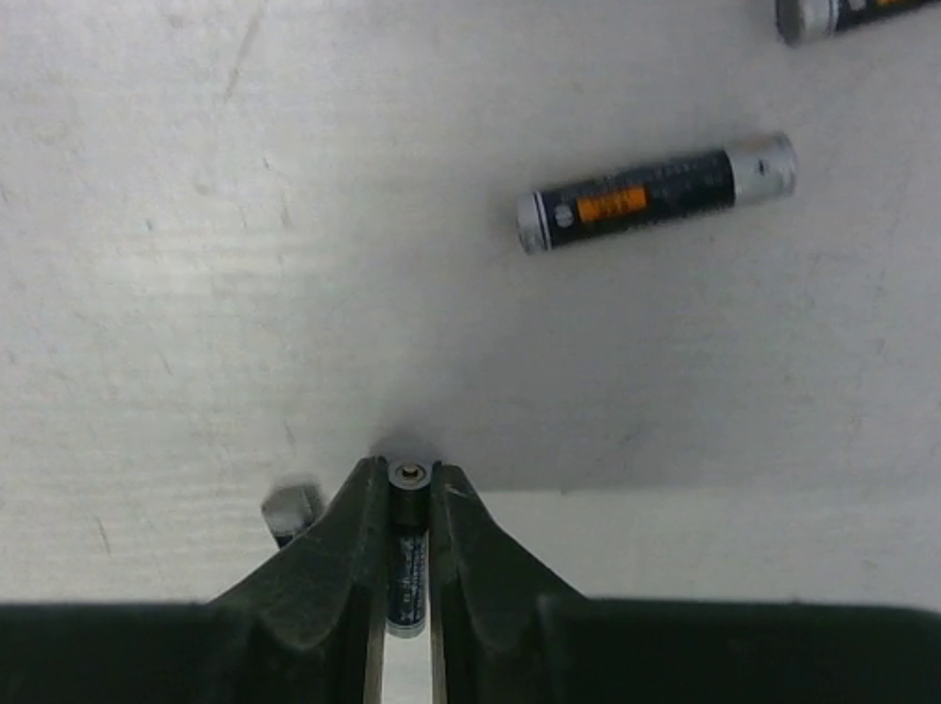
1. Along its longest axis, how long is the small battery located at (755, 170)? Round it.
close to 0.04 metres
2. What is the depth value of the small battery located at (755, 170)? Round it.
That's 0.11 metres.
